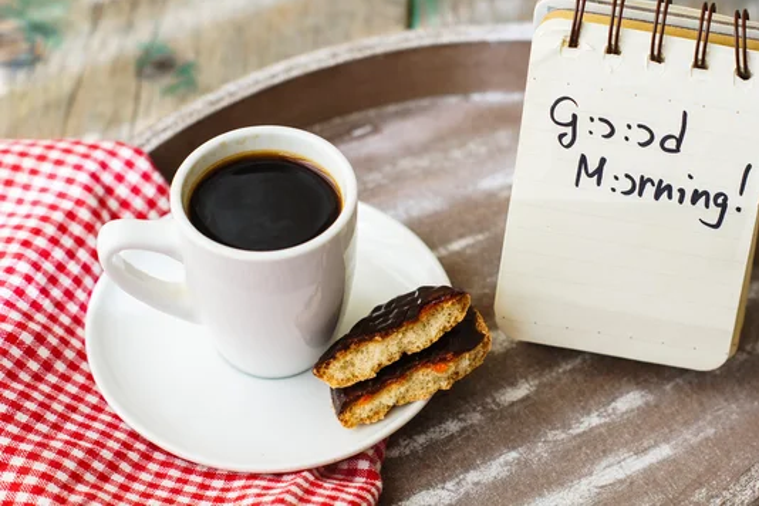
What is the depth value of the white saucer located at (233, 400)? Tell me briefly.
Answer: Maybe 507 mm.
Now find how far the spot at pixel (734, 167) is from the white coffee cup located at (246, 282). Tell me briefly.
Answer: Close to 162 mm.
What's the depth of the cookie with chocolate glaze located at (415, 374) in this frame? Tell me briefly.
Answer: Roughly 491 mm from the viewpoint.
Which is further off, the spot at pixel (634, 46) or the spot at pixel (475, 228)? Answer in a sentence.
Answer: The spot at pixel (475, 228) is the more distant one.
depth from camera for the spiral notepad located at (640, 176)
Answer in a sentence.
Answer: That's 502 mm.
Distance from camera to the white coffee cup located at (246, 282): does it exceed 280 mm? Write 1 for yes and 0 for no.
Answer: 1
